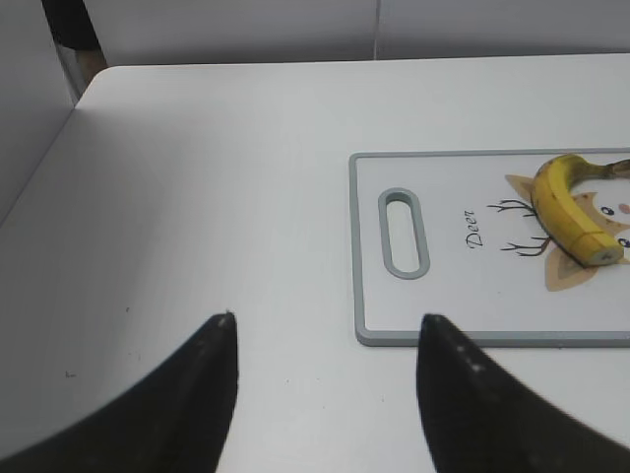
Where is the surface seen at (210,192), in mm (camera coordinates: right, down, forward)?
(-114, -31, 512)

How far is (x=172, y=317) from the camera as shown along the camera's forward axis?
0.411 metres

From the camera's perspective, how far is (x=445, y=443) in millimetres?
98

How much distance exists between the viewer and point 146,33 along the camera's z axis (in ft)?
2.264

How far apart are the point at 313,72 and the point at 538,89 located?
0.950ft

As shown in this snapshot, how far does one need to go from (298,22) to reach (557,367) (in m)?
0.535

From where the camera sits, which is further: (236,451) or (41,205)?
(41,205)

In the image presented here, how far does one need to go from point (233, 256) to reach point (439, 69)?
0.392 m

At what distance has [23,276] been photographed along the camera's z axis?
0.448m

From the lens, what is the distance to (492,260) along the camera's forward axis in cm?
42.9

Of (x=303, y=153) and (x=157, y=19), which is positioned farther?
(x=157, y=19)

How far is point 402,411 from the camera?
35.0cm

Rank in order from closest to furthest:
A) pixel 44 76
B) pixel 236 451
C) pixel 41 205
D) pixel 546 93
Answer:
pixel 236 451
pixel 41 205
pixel 44 76
pixel 546 93

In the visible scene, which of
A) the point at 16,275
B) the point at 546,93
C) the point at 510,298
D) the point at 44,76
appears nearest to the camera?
the point at 510,298

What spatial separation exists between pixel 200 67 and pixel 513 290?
0.510 m

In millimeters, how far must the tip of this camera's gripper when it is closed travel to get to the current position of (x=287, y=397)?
260

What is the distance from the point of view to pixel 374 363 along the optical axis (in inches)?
14.75

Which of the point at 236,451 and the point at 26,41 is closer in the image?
the point at 236,451

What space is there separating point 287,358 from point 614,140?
16.94 inches

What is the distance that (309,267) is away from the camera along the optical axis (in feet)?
1.441

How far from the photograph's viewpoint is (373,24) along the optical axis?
2.216 feet

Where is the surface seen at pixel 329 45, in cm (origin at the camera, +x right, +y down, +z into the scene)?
(1.7, -25.3, 69.8)

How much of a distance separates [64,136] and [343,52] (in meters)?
0.390

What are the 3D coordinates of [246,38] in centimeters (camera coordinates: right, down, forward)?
(-10.2, -26.1, 69.3)

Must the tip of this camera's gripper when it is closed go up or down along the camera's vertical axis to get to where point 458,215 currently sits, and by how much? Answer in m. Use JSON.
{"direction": "up", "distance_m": 0.039}

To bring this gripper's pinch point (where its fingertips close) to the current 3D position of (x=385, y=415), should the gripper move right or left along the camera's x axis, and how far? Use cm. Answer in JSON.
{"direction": "right", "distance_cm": 4.6}

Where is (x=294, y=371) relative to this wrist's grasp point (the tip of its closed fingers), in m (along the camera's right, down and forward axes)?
(-0.020, 0.083, 0.253)
